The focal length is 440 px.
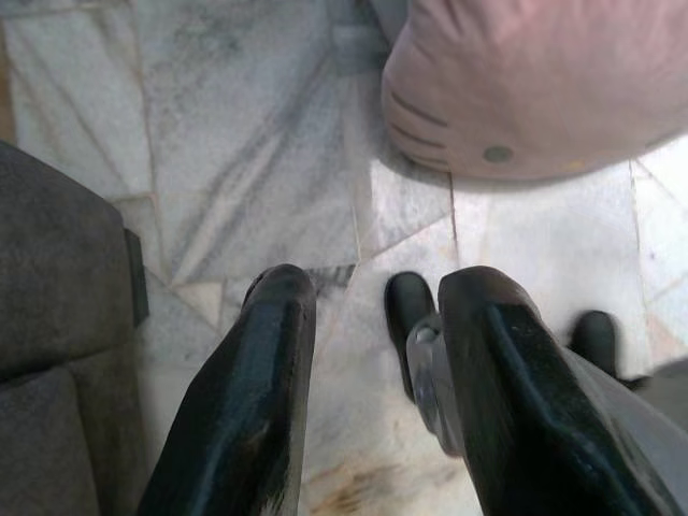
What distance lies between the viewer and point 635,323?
2.071ft

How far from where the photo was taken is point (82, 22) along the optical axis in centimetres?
64.5

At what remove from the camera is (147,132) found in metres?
0.640

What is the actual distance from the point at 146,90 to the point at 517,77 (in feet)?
1.709

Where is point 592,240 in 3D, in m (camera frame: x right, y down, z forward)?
(0.359, -0.020, 0.633)

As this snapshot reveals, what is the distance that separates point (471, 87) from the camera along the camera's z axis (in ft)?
1.348

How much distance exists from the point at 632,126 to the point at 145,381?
69.2cm

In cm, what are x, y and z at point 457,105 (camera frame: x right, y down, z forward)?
(11.1, -15.0, 44.1)

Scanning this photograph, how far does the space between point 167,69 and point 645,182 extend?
725 mm

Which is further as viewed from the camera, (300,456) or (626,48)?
(626,48)

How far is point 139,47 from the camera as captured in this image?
642 mm

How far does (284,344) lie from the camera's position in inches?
2.61

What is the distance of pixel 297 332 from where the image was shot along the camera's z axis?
2.77 inches

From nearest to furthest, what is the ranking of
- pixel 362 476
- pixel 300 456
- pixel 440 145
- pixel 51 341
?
pixel 300 456, pixel 51 341, pixel 440 145, pixel 362 476

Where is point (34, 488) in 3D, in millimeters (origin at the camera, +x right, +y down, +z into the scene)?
(-230, 173, 318)

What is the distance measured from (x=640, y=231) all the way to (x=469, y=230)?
0.253 metres

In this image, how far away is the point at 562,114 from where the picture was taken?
424 millimetres

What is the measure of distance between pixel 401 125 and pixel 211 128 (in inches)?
11.44

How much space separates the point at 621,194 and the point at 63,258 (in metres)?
0.709

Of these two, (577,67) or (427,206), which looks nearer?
(577,67)

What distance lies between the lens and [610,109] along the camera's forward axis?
417mm

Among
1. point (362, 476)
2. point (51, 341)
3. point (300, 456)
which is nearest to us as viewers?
point (300, 456)
